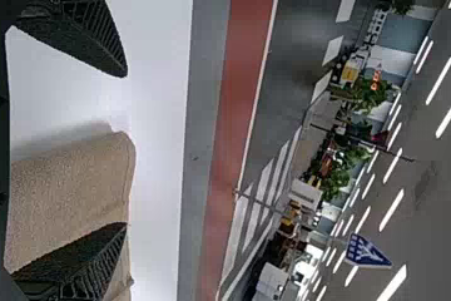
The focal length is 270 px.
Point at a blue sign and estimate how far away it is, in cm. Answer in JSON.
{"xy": [365, 256], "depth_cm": 301.5}
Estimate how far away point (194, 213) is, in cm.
277.3
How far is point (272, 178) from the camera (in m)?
5.803
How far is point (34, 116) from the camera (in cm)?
27.1
